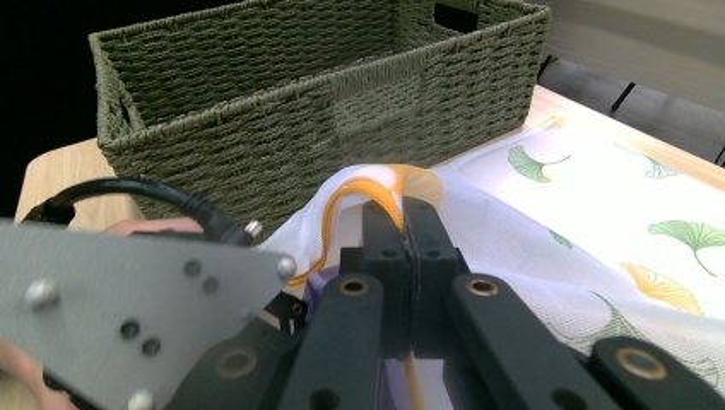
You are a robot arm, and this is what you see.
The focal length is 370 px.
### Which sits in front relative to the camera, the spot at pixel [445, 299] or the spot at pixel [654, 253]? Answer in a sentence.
It's the spot at pixel [445, 299].

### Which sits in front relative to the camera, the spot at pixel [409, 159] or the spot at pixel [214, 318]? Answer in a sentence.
It's the spot at pixel [214, 318].

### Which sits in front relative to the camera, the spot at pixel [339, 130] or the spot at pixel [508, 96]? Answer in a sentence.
It's the spot at pixel [339, 130].

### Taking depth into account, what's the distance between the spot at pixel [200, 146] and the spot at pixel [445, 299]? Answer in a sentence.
I get 215 mm.

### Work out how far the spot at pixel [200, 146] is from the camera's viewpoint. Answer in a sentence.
It's 243 mm away.

